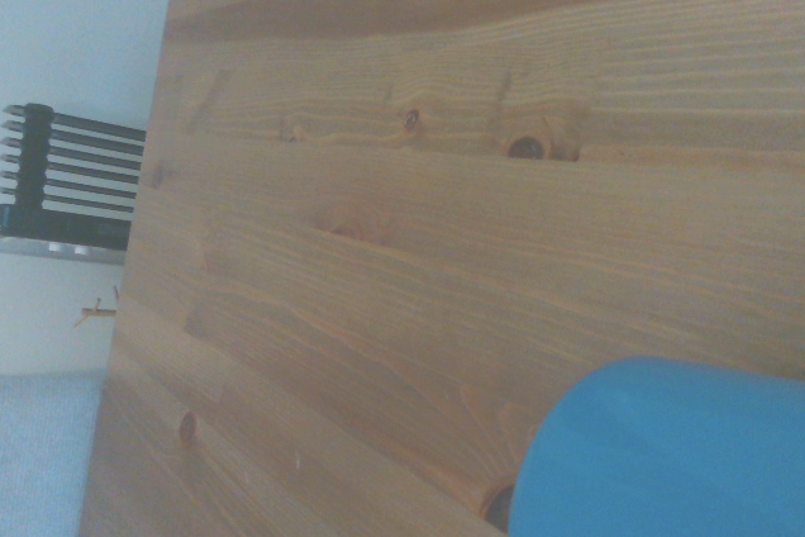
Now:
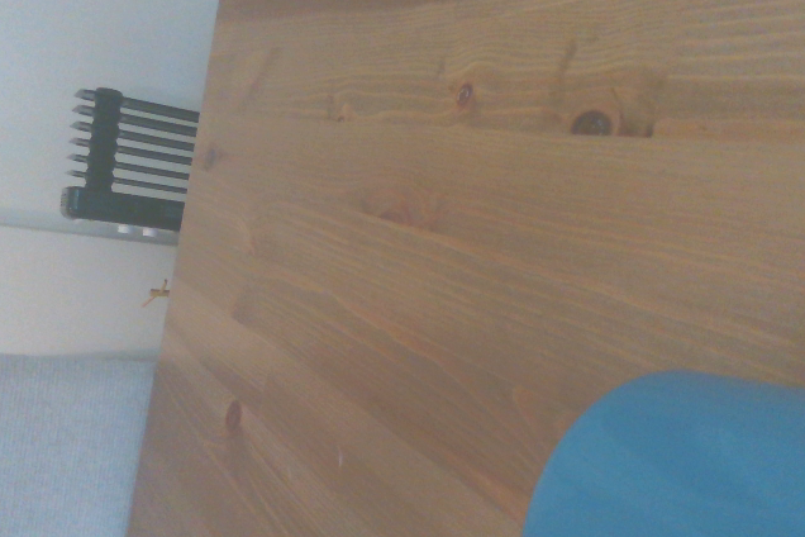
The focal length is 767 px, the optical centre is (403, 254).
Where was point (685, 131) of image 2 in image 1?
[606, 155]
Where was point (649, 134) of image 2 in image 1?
[576, 159]
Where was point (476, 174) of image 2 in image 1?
[423, 192]
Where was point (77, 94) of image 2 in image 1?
[6, 109]
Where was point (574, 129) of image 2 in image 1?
[510, 153]
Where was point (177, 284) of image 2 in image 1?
[125, 300]
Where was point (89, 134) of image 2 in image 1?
[18, 151]
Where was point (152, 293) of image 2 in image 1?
[84, 312]
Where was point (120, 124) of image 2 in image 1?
[52, 141]
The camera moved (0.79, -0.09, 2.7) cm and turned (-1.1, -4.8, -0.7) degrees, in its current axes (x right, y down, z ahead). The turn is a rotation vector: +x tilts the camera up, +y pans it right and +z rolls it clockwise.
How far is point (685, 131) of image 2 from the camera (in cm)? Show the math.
In image 1: (606, 155)
Lens distortion: small
With the camera's turn undone = (606, 155) rotated by (1.1, 4.8, 0.7) degrees = (678, 140)
Disparity in y = 140 − 131 = 9 px, too small to triangulate
Estimated depth ≈ 23.0 cm
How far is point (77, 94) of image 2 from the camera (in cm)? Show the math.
In image 1: (6, 109)
Lens distortion: small
With the camera's turn undone = (6, 109) rotated by (1.1, 4.8, 0.7) degrees = (85, 95)
Disparity in x = 85 − 77 = 8 px, too small to triangulate
Estimated depth ≈ 170.6 cm
